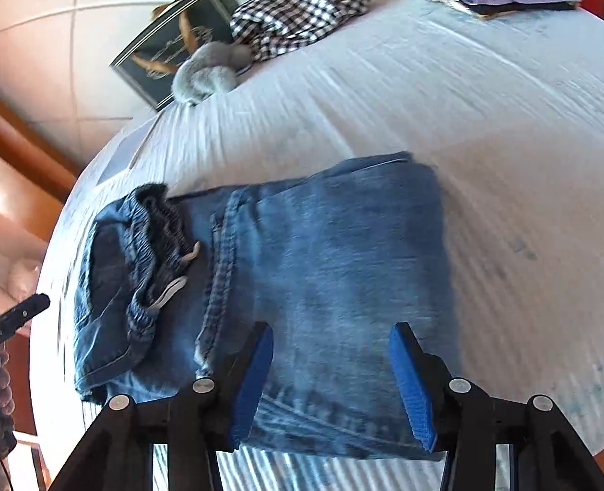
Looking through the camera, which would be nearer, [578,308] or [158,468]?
[578,308]

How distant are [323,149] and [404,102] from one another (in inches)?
3.62

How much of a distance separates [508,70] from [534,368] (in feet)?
0.929

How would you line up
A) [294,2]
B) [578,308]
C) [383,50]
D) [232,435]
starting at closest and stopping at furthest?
[232,435]
[578,308]
[383,50]
[294,2]

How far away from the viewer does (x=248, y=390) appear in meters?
0.082

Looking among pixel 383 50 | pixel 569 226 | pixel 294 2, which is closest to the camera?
pixel 569 226

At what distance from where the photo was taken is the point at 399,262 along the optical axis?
16.5cm

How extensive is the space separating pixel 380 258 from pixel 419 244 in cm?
2.5

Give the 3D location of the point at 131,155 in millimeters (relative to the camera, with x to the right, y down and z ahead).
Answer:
(-356, -186, 519)

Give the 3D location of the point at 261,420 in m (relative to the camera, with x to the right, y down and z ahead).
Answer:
(-0.030, 0.116, 0.171)

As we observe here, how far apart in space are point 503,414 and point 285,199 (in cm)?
18.5

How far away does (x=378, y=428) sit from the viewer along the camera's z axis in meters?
0.133

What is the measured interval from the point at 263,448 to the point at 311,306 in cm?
10.6

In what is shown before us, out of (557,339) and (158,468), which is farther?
(158,468)

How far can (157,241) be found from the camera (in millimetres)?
270

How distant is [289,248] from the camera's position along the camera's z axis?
0.203 m

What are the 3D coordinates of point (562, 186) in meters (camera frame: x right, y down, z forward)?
(0.185, -0.044, 0.147)

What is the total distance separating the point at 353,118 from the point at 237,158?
137mm

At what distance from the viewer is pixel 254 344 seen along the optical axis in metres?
0.098

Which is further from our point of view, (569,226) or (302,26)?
(302,26)

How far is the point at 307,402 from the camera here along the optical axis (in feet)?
0.518

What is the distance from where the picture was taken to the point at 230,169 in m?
0.319

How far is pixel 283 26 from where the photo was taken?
0.395m
